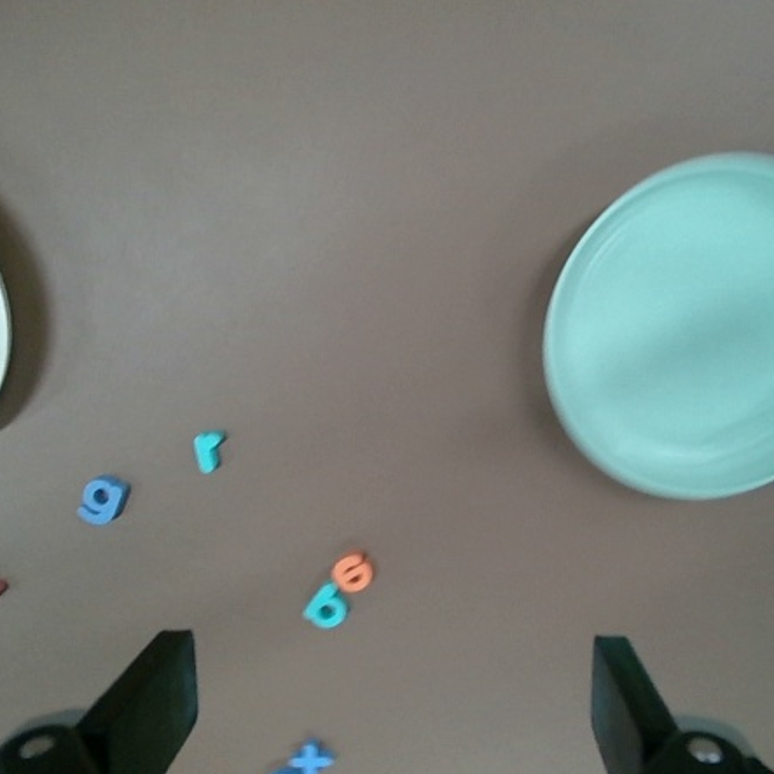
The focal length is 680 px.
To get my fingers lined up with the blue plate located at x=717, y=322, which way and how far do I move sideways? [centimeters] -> 18.0 cm to the right to line up with the blue plate located at x=717, y=322.
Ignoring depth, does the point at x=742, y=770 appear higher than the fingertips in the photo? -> No.
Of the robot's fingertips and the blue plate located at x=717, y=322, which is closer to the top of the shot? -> The blue plate located at x=717, y=322 is closer to the top edge than the robot's fingertips.
